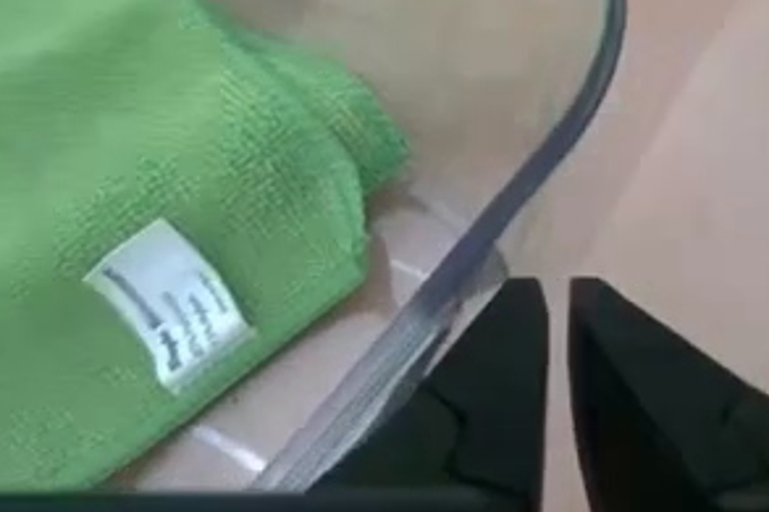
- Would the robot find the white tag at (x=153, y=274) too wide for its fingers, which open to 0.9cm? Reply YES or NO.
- YES
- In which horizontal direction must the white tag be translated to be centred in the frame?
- right
